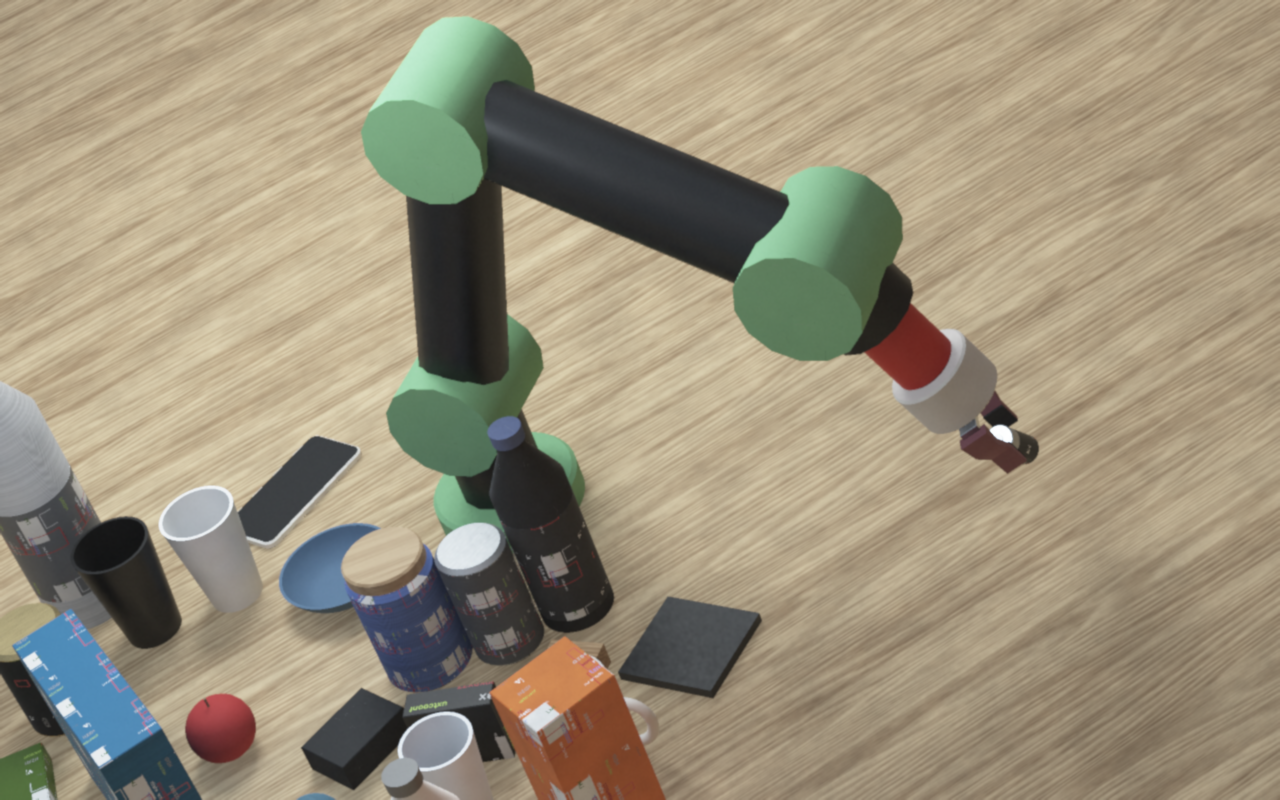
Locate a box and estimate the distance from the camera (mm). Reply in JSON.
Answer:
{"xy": [356, 739], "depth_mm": 2413}

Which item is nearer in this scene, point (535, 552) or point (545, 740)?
point (545, 740)

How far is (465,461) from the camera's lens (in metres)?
2.53

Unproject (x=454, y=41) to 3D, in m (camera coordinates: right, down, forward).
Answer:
(-0.154, -0.298, 2.299)

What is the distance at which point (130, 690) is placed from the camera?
2.32 m

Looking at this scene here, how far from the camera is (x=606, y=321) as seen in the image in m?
2.83

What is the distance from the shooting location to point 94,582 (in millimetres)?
2574

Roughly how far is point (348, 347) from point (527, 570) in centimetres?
56.0

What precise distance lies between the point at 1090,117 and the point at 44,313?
3.924 feet

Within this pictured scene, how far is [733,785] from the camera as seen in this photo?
2.29m

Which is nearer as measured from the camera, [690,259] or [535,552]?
[690,259]

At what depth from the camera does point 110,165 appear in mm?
3363

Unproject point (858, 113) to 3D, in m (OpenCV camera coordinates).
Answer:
(0.236, -0.310, 2.989)

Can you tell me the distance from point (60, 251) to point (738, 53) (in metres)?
0.83

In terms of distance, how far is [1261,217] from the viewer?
2.66 meters

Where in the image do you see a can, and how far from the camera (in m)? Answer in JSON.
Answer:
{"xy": [489, 594], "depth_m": 2.419}

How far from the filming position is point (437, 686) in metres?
2.47

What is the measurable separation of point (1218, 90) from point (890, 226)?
737 millimetres

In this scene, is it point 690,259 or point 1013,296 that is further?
point 1013,296
